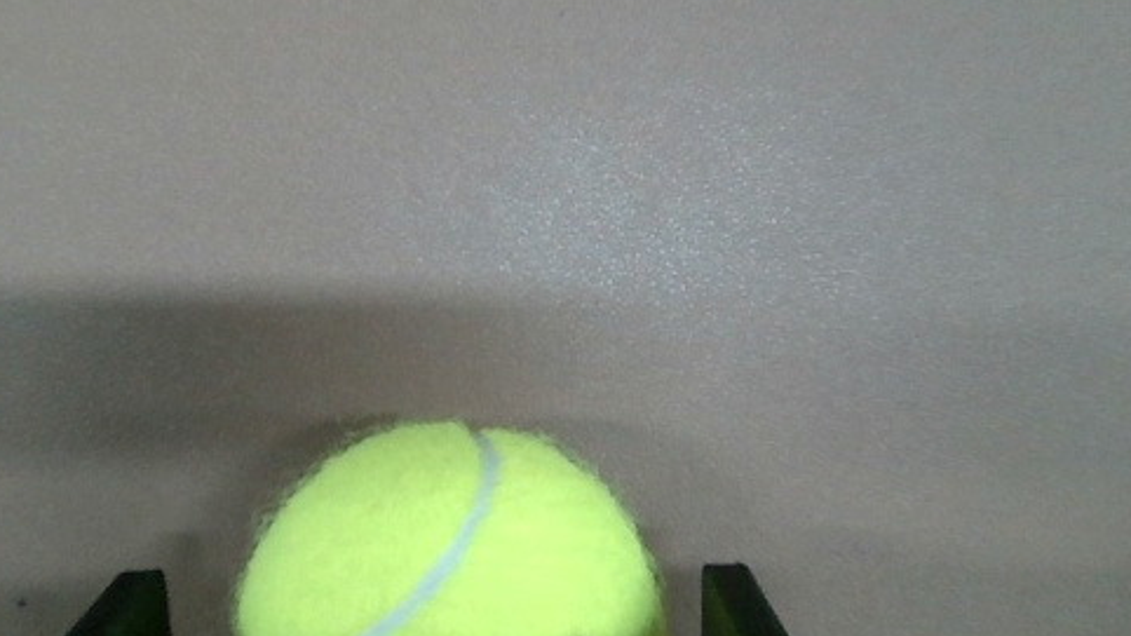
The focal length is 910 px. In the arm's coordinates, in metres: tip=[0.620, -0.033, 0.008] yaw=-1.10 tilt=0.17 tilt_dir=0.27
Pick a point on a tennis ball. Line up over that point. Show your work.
Tennis ball: pixel (449, 625)
Going straight down, the gripper lands at: (438, 597)
Offset right in the image ≈ 0.002 m
Offset up in the image ≈ 0.009 m (as if seen from straight overhead; perspective puts the point's pixel below the landing spot)
Image right, in the arm's axes = (cos(yaw), sin(yaw)) = (cos(-1.10), sin(-1.10)) = (0.454, -0.891)
Image up, in the arm's axes = (-sin(yaw), cos(yaw)) = (0.891, 0.454)
Move = offset right × image right + offset up × image up = 0.002 × (0.454, -0.891) + 0.009 × (0.891, 0.454) = (0.009, 0.002) m
New position = tip + move = (0.620, -0.033) + (0.009, 0.002) = (0.629, -0.031) m
Distance to move = √(0.009² + 0.002²) = 0.009 m
Lined up before moving (within 0.02 m)? 0.009 < 0.02, so yes
